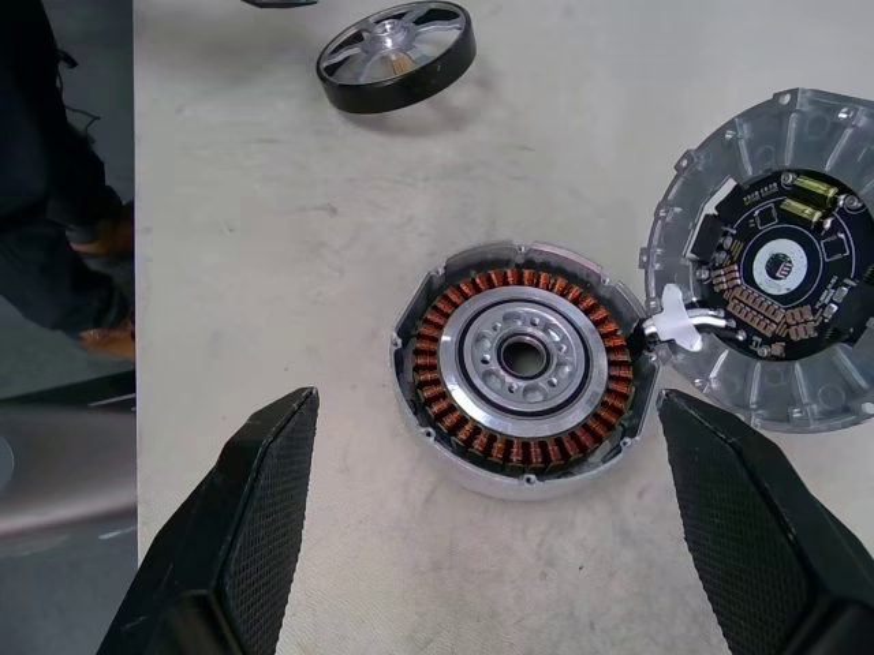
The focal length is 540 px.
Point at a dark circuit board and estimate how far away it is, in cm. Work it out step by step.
Location: (784, 246)
Endpoints: (781, 172), (781, 359)
Size in pixels = 359 - 172 = 187 px
Physical size ≈ 5.1 cm
Depth = focal length × physical size / size in pixels = 540 × 5.1 / 187 = 14.7 cm
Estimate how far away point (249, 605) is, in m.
0.068
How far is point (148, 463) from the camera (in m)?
0.187
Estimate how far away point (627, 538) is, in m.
0.179
